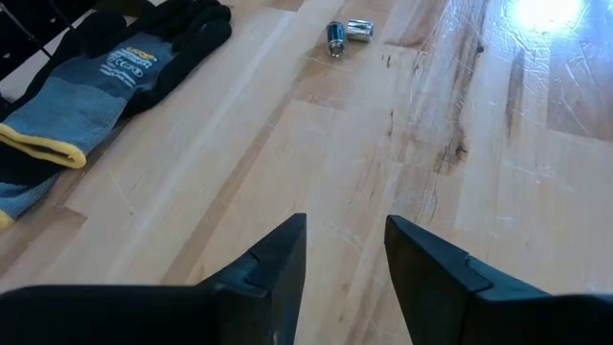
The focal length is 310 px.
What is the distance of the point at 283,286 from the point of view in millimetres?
74

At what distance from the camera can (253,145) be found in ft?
0.734

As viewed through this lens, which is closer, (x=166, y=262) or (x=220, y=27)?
(x=166, y=262)

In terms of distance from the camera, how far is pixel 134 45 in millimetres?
268

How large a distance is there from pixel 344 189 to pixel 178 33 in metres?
0.220

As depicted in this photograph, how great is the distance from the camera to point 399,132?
0.216 meters

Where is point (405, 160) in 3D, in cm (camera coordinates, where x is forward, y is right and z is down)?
(20.4, 6.4, -1.0)

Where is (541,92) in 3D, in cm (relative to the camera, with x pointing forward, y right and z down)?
(22.2, 16.8, -6.0)

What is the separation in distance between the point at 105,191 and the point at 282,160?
0.414 ft

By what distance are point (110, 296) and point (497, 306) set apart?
5.5cm

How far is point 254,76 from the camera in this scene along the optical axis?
0.262 metres

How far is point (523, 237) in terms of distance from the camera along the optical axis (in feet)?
0.561

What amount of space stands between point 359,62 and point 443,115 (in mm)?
83

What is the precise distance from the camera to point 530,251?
6.56 inches

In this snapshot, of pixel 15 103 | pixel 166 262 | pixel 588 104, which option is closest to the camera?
pixel 166 262

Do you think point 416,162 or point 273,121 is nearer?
point 416,162

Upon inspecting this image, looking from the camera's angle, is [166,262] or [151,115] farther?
[151,115]

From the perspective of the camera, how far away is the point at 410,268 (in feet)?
0.267

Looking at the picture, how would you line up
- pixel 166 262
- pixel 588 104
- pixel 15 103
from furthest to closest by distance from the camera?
pixel 15 103, pixel 588 104, pixel 166 262

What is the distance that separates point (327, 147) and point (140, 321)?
0.187 meters

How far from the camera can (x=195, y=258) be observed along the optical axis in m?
0.184

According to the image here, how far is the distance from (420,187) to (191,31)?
239mm

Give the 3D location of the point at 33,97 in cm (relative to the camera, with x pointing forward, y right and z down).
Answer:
(24.1, -21.7, -6.2)
